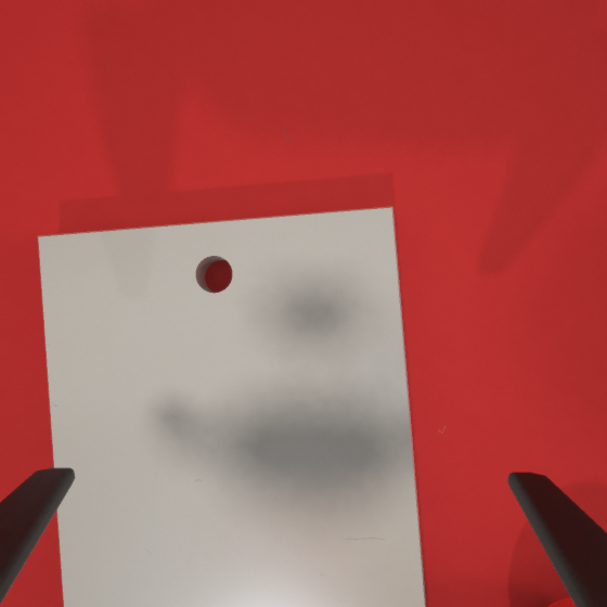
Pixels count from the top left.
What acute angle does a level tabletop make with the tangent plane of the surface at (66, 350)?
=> 0°
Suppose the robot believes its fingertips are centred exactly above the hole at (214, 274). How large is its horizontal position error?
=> 0.054 metres
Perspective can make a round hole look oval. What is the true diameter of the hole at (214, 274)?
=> 0.011 metres
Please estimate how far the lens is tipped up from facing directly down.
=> 2°
